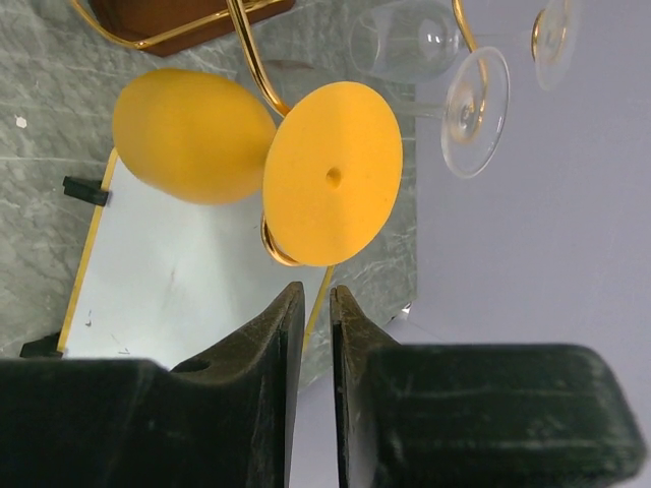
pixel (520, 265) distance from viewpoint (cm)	59
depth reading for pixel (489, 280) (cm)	64
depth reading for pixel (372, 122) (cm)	16
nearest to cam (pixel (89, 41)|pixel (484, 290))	pixel (89, 41)
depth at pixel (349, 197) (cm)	17
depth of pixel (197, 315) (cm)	36
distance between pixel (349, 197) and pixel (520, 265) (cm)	50
